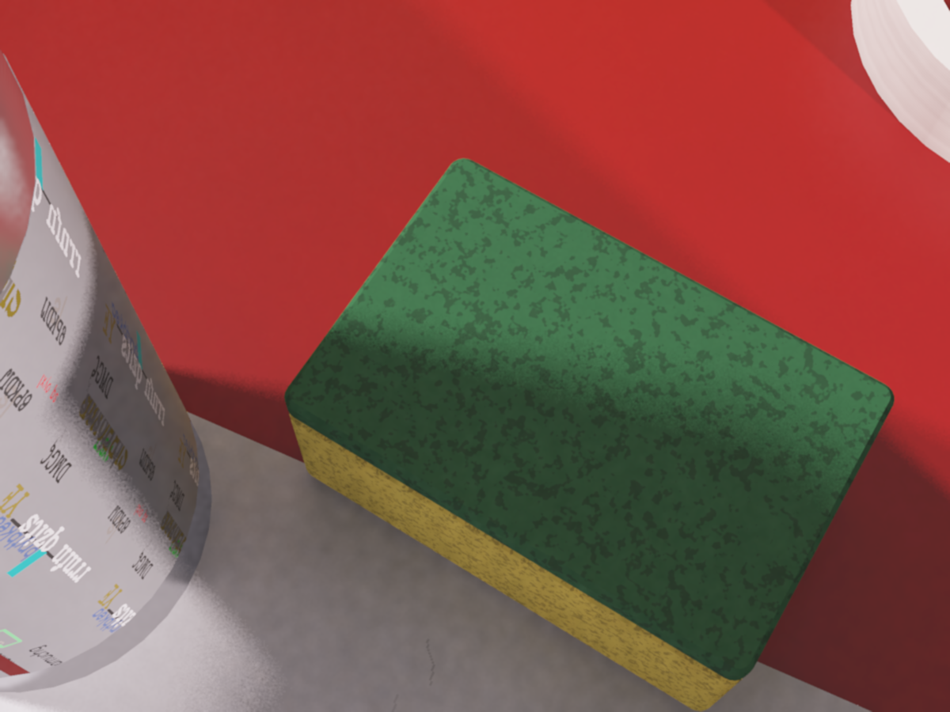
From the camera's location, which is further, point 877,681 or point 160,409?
point 877,681

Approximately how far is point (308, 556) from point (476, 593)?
33mm

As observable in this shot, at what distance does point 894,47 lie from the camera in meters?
0.290

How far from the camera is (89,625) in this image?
22.6 centimetres

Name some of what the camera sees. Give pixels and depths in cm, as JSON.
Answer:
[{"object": "sponge", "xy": [586, 430], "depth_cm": 22.7}]

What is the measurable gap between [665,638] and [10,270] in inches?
4.73

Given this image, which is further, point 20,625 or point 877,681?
point 877,681

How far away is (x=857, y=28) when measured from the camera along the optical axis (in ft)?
1.007

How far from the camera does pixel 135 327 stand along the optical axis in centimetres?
20.3

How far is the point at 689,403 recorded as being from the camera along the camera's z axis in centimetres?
22.9

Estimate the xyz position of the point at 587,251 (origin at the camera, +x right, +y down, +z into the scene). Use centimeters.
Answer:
(2.0, -1.9, 24.1)

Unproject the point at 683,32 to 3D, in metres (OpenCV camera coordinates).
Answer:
(0.048, -0.075, 0.309)

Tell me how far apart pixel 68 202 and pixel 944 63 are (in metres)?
0.190

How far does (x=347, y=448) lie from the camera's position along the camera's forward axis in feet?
0.754

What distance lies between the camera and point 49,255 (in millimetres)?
157

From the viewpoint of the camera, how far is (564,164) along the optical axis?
0.295 metres

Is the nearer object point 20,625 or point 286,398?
point 20,625

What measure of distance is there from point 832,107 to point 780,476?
0.369 ft
